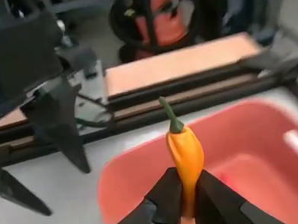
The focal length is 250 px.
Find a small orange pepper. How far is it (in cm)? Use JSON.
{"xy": [185, 151], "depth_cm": 9.8}
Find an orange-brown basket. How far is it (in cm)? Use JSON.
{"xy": [263, 171], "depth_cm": 29.8}
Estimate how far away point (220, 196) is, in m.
0.077
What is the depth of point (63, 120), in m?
0.206
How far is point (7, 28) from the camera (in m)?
0.125
